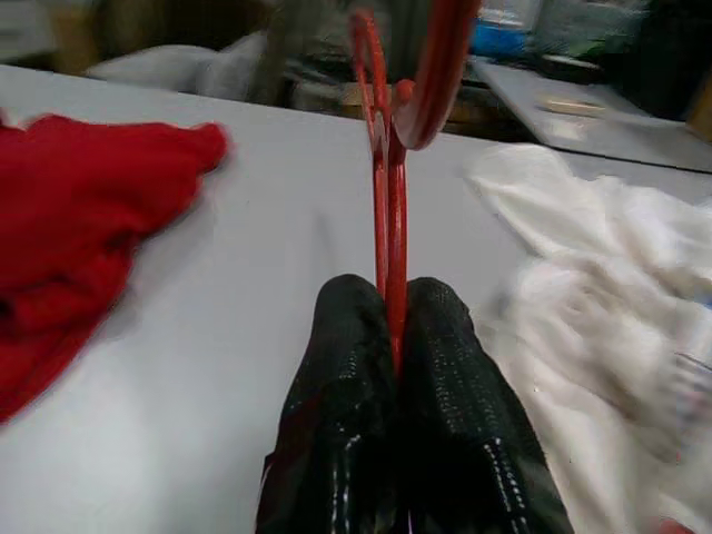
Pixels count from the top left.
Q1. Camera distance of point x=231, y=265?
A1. 33 cm

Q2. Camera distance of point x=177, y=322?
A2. 28 cm

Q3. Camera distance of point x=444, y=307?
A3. 8 cm

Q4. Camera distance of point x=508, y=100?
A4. 86 cm

